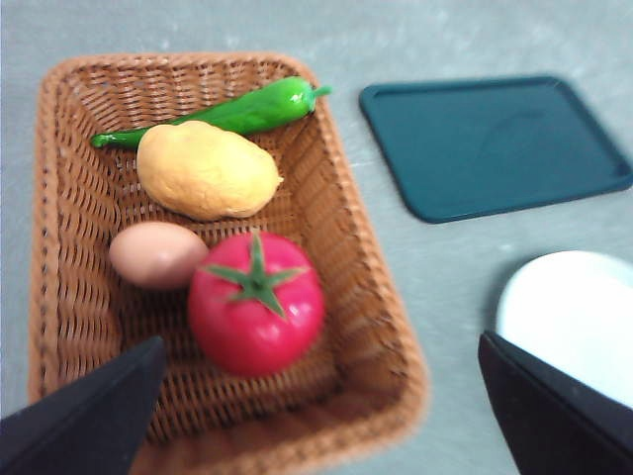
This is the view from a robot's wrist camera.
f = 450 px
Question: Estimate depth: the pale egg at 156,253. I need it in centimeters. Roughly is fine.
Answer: roughly 27 centimeters

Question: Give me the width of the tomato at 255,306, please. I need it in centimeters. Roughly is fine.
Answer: roughly 8 centimeters

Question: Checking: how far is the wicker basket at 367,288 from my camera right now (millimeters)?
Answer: roughly 281 millimeters

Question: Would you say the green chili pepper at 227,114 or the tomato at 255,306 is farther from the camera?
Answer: the green chili pepper

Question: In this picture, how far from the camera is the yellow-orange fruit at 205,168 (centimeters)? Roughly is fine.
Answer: roughly 29 centimeters

